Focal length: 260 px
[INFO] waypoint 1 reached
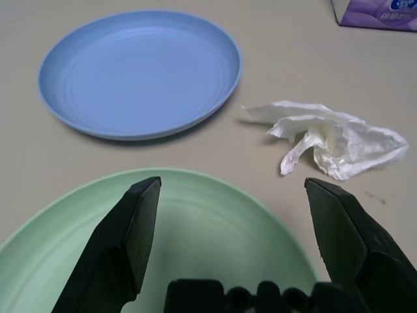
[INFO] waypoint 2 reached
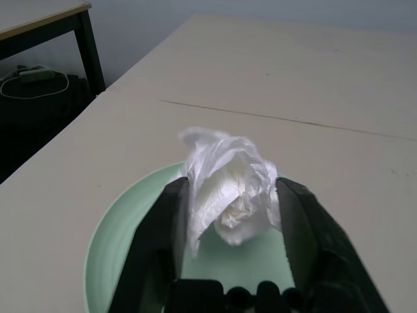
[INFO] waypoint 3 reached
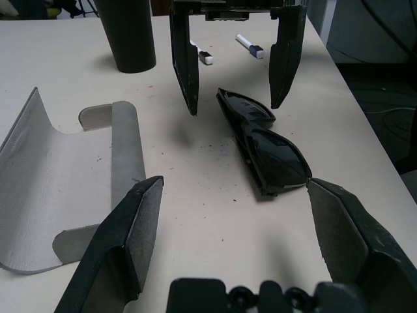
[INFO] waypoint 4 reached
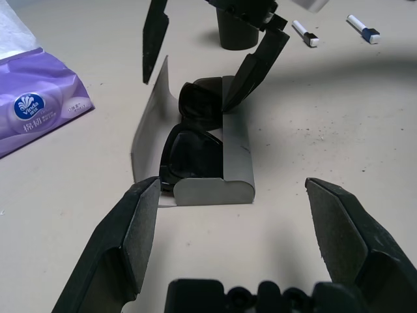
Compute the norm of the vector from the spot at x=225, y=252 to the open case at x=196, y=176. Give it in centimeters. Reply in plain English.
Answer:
Estimated: 5.6 cm.
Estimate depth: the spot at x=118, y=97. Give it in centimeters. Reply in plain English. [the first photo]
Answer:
It's about 24.5 cm away.
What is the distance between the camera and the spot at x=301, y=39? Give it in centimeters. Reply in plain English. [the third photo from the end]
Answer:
68.2 cm from the camera.
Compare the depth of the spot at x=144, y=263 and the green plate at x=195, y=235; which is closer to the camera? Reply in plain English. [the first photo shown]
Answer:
The spot at x=144, y=263.
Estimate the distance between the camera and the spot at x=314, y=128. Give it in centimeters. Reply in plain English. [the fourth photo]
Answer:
About 23.4 cm from the camera.
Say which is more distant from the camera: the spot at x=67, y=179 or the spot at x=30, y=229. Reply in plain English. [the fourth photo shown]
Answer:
The spot at x=67, y=179 is the more distant one.
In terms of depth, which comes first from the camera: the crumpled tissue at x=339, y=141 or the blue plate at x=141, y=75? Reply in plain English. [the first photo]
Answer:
The crumpled tissue is closest.
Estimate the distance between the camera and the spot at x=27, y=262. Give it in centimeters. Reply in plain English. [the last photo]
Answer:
Approximately 17.0 cm.
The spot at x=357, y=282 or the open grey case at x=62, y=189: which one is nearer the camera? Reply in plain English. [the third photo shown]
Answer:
That would be the spot at x=357, y=282.
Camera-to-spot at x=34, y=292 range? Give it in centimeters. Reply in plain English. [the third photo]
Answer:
Estimated at 14.3 cm.
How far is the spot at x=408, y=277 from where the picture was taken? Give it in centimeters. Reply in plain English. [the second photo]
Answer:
About 21.0 cm from the camera.
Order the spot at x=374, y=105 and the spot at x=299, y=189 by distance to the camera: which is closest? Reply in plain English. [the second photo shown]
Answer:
The spot at x=299, y=189 is the nearer one.
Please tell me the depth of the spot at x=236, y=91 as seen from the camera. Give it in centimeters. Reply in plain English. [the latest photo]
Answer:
22.1 cm from the camera.
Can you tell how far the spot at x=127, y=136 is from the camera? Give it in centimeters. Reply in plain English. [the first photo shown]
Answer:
The depth is 20.0 cm.
